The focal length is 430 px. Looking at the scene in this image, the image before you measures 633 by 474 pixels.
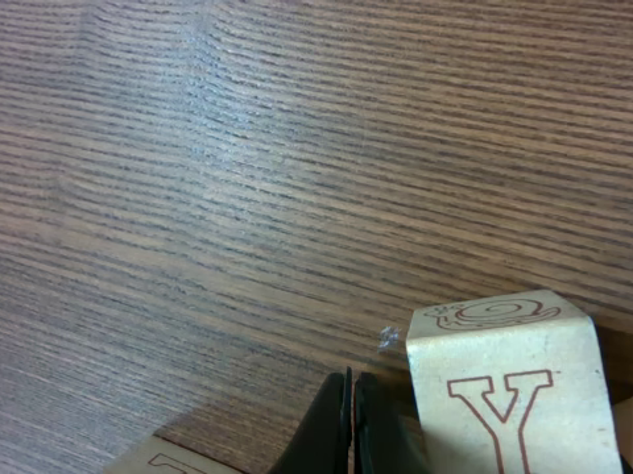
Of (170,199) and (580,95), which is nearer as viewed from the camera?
(580,95)

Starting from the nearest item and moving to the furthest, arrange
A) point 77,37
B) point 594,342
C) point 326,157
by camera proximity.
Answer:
point 594,342
point 326,157
point 77,37

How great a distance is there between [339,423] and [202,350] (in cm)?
6.1

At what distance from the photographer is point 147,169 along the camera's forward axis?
123 millimetres

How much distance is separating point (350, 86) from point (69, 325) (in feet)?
0.350

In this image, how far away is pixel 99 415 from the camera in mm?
130

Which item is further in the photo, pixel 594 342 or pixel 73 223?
pixel 73 223

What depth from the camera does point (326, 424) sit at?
68 mm

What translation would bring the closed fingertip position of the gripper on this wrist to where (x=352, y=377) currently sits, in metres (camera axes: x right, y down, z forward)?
(0.001, 0.001, 0.013)

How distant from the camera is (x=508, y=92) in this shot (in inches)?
3.73

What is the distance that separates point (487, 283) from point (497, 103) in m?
0.042

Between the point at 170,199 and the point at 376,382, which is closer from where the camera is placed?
the point at 376,382

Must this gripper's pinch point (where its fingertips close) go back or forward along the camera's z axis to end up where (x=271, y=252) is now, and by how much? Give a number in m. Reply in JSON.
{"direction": "forward", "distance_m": 0.018}

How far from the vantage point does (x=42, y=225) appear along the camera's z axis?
0.440ft

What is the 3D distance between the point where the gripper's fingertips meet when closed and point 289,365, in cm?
2.3

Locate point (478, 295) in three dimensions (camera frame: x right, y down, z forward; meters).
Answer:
(0.038, 0.014, 0.098)

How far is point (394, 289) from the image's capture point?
104 millimetres

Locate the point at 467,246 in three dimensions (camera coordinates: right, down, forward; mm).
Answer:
(36, 2, 98)

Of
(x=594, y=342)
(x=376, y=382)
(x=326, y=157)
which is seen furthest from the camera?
(x=326, y=157)

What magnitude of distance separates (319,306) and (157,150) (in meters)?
0.062

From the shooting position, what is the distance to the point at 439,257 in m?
0.100

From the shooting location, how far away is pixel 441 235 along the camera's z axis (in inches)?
3.94

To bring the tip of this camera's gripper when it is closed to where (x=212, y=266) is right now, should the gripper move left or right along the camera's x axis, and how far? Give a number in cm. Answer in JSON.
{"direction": "left", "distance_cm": 3.5}

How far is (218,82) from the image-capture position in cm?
11.6

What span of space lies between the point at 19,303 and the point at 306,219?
9.5 cm

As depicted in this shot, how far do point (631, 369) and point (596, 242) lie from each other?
29mm

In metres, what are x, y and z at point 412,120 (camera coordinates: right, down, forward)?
(0.023, -0.028, 0.101)
